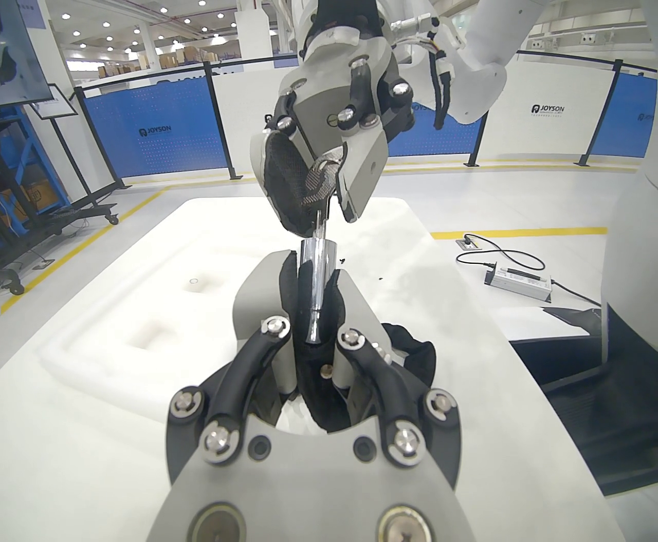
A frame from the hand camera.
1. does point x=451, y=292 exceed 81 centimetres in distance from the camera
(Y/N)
N
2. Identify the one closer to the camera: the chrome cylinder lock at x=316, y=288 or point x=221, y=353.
The chrome cylinder lock at x=316, y=288
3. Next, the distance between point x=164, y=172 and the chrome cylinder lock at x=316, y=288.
371.9 centimetres
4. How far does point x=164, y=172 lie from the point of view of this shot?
303.0 centimetres
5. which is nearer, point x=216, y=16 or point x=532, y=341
Point x=532, y=341
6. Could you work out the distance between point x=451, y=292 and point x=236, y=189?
276.8 centimetres
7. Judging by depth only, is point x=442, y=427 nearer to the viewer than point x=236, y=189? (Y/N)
Y
